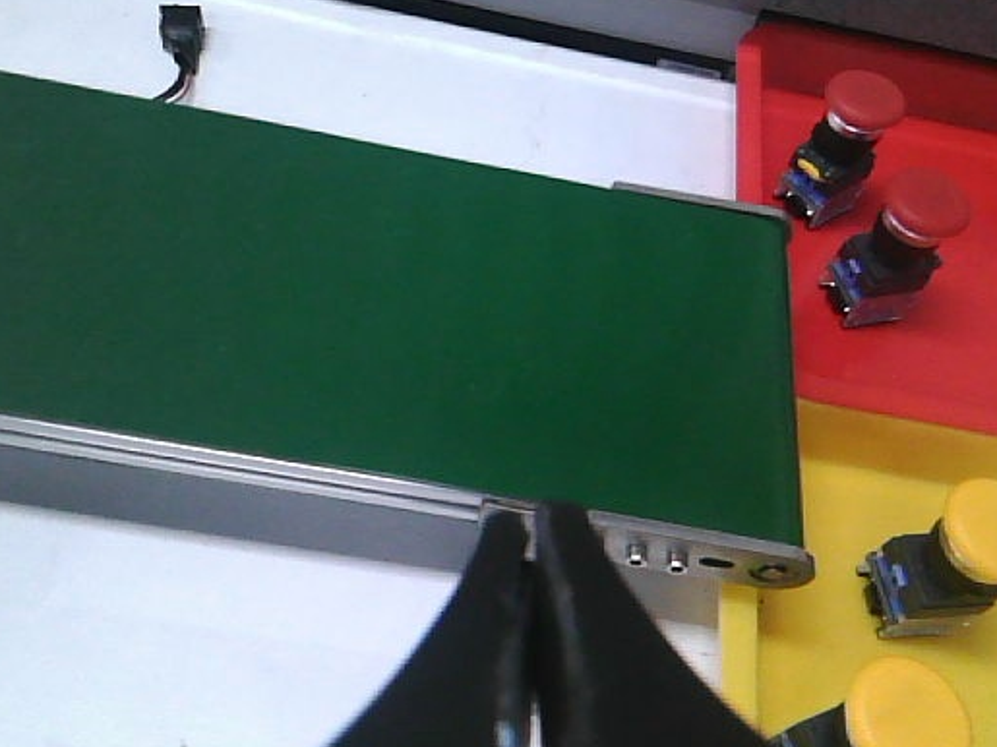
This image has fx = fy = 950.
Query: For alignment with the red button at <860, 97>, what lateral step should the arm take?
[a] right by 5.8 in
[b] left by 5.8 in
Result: [a]
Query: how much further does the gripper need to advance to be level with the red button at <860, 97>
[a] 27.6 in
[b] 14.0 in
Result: [b]
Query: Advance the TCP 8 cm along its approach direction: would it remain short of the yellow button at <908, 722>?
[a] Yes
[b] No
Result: [a]
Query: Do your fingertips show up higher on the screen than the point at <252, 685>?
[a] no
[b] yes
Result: [b]
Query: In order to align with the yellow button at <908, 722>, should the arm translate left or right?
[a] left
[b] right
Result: [b]
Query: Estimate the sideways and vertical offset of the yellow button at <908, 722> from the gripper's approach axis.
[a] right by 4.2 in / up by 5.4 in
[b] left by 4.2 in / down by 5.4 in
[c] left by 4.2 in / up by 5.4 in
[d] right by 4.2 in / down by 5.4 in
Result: [d]
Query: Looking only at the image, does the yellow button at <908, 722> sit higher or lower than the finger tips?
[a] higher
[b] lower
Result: [b]
